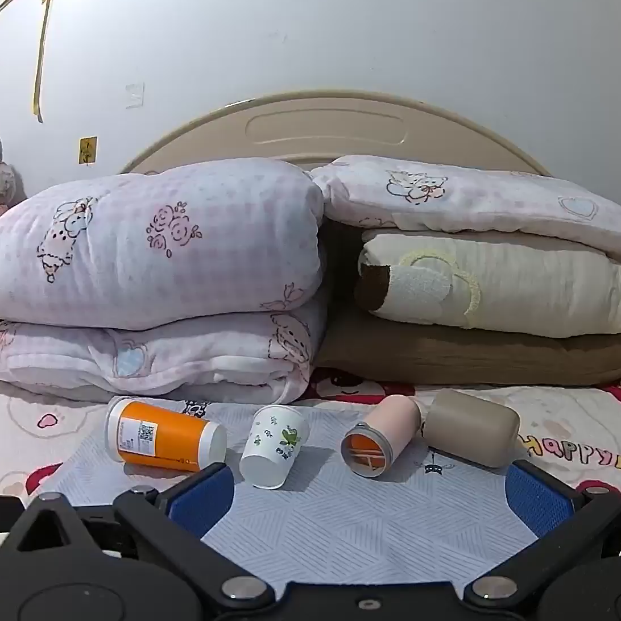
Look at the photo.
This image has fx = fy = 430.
Input: From the camera's view, does the white patterned paper cup at 279,433 sit to the right or to the left of the big orange cup at 143,433?
Output: Right
Input: What horizontal direction, left or right, takes the big orange cup at 143,433 to the brown pillow at 373,348 in this picture?
Output: Right
Input: Suppose the white patterned paper cup at 279,433 doesn't move. Would the brown pillow at 373,348 have to travel farther from the camera or closer to the camera to reach it?
Output: Closer
Input: i need to know: does the big orange cup at 143,433 go farther from the camera or closer to the camera when it's moved to the brown pillow at 373,348?
Output: Farther
Input: Can you confirm whether the white patterned paper cup at 279,433 is narrower than 0.14m?
Output: Yep
